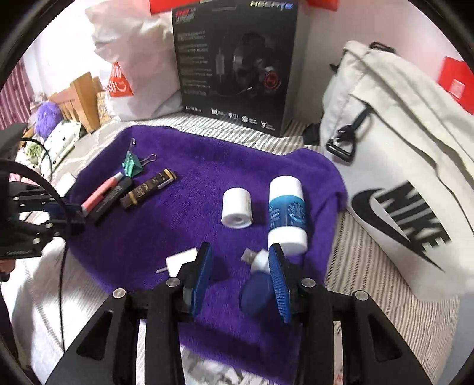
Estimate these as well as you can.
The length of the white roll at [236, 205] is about 4 cm.
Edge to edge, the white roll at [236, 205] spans 3 cm.
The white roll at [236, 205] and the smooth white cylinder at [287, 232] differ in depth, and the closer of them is the smooth white cylinder.
